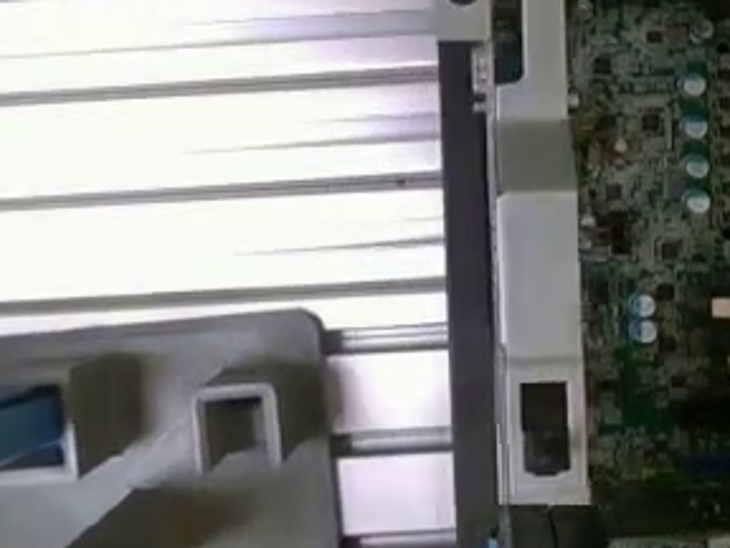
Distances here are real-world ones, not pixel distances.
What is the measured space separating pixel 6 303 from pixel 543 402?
0.256 meters

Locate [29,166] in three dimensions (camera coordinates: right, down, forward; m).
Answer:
(-0.126, -0.041, 0.391)

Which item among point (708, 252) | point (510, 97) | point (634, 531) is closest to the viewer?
point (510, 97)

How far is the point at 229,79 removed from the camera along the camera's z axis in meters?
0.381

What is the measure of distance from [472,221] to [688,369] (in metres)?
0.094

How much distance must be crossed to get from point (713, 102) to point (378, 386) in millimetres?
162

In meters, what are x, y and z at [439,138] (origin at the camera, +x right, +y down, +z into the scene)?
(0.029, -0.051, 0.375)

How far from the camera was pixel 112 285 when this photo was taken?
1.282 feet

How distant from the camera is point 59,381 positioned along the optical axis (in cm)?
35.2

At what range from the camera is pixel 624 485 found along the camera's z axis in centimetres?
35.0

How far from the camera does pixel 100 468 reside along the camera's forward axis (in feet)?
1.283

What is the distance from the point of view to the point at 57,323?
394 mm

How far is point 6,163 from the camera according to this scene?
1.287 feet

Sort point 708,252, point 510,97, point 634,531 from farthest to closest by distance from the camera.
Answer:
1. point 708,252
2. point 634,531
3. point 510,97

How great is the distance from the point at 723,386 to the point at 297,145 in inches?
7.09

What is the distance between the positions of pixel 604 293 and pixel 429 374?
2.92 inches

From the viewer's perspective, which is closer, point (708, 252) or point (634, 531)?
point (634, 531)

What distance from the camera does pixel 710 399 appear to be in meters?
0.349

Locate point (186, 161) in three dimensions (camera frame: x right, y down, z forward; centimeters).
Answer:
(-6.6, -4.3, 38.5)

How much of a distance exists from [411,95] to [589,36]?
70 mm

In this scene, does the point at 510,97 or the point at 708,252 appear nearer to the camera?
the point at 510,97

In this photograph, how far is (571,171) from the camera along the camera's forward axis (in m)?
0.207

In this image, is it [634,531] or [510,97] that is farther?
[634,531]
